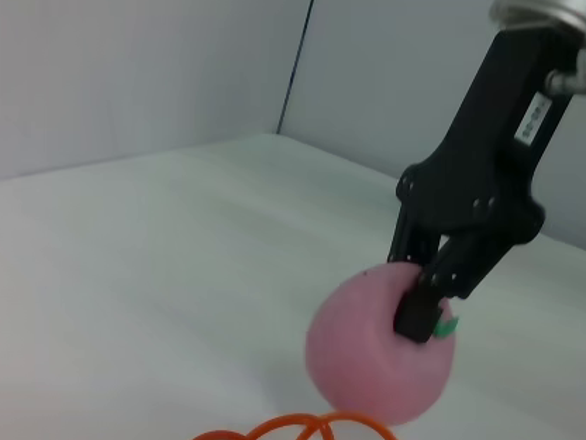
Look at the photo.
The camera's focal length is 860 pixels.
Checking: how far is the spot at pixel column 428, row 182 from my camera right now in mm? Leave out the unit.
Answer: 369
So which is further, the spot at pixel column 168, row 248 or the spot at pixel column 513, row 93?
Answer: spot at pixel column 168, row 248
whether the spot at pixel column 478, row 298 is farther from the viewer than the spot at pixel column 175, row 279
True or false?
Answer: true
